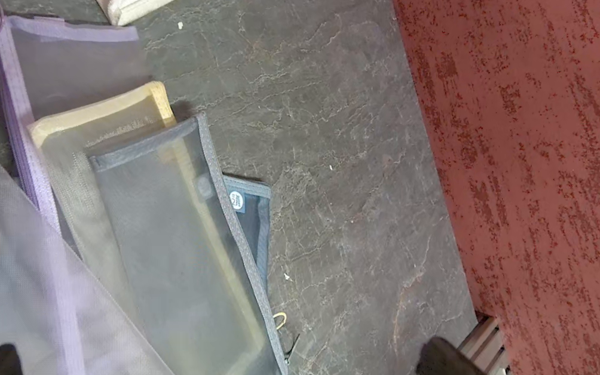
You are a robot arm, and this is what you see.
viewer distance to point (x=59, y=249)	23 centimeters
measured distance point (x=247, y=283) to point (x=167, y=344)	8 centimeters
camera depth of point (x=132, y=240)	28 centimeters
